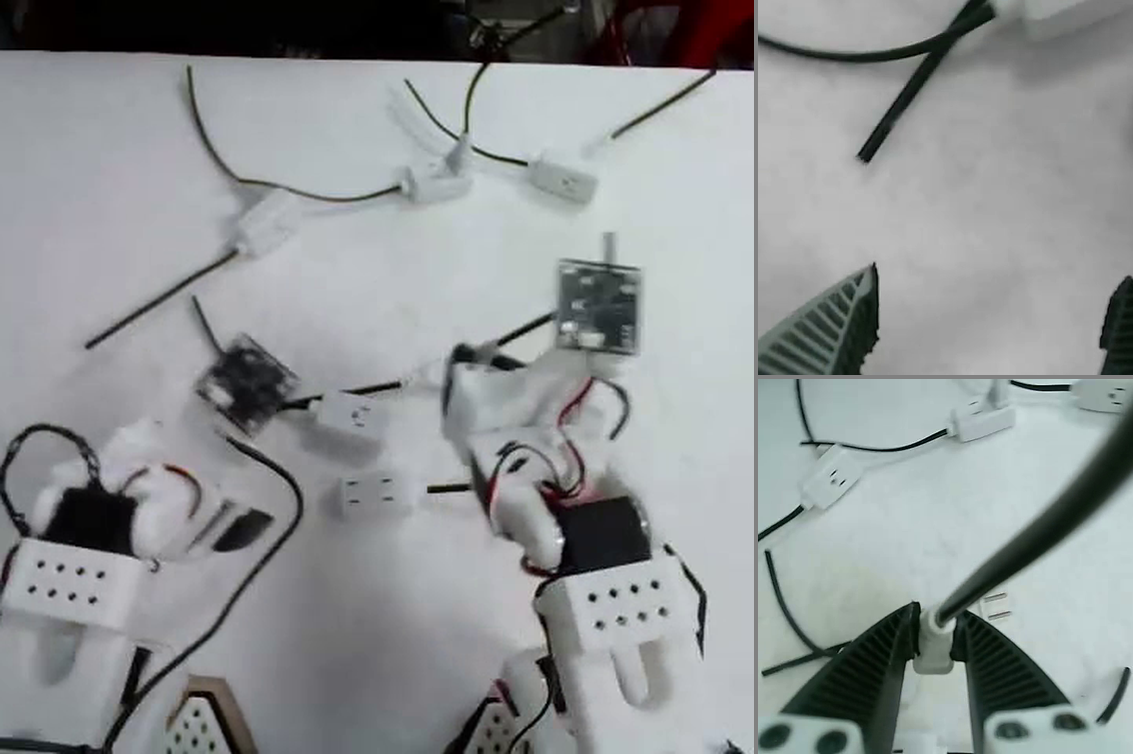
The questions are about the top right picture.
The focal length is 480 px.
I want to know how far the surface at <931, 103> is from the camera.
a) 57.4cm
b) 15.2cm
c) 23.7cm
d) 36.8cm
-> b
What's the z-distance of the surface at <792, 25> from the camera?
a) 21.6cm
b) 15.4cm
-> b
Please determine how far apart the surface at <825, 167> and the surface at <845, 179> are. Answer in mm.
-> 8mm.
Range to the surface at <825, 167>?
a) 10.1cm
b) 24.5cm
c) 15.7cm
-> c
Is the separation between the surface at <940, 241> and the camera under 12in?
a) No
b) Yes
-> b
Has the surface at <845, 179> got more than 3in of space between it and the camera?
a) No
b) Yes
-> b
